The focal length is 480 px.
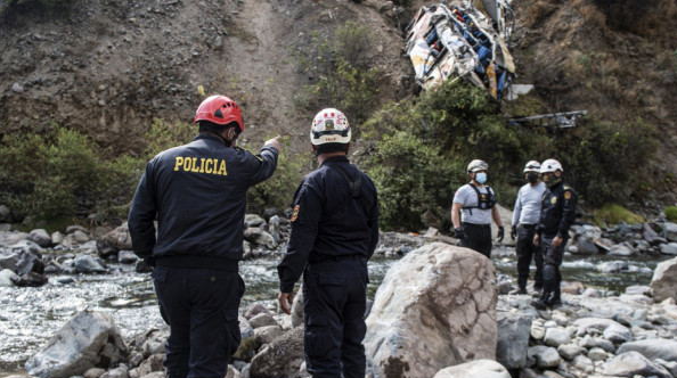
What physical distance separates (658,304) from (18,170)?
17.4 m

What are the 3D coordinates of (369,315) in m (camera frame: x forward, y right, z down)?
(4.49, 0.30, 1.20)

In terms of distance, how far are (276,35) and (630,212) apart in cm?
1897

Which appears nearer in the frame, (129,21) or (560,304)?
(560,304)

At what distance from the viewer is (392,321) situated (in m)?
4.05

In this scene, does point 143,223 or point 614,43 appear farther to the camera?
point 614,43

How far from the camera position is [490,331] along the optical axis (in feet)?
14.3

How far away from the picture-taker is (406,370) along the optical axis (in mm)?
3721

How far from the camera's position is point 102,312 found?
190 inches

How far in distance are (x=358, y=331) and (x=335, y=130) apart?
1.45m

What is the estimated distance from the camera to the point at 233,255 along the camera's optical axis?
120 inches

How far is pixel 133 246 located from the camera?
3102mm

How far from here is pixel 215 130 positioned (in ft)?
10.7

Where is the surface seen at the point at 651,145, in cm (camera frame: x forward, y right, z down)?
(1984, 1307, -183)

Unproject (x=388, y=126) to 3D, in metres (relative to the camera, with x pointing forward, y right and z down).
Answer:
(18.52, 1.92, -2.40)

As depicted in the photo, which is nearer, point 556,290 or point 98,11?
point 556,290

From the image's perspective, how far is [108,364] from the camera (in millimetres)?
4556

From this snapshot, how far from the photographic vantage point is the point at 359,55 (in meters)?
23.7

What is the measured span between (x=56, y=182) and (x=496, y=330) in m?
14.6

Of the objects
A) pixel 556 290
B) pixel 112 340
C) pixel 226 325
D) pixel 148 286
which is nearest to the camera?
pixel 226 325

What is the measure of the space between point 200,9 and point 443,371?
83.5ft

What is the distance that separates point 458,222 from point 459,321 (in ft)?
9.23

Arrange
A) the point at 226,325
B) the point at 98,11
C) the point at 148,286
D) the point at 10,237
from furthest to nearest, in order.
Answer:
the point at 98,11
the point at 10,237
the point at 148,286
the point at 226,325
